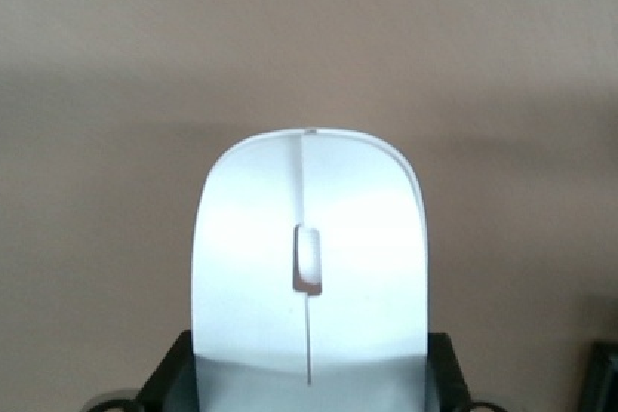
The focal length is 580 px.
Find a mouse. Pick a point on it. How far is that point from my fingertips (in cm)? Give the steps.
Where the fingertips would meet: pixel (313, 380), depth ≈ 16.4 cm
Mouse: pixel (310, 254), depth ≈ 13.4 cm
Ahead = object depth - fingertip depth = 13.4 - 16.4 = -3.0 cm
Right of the fingertips ≈ 0.1 cm
Down from the fingertips ≈ -4.1 cm
Distance = √(ahead² + right² + down²) = √((-3.0)² + 0.1² + (-4.1)²) = 5.1 cm
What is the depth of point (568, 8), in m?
0.205
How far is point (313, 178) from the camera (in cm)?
13.2
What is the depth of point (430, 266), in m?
0.221
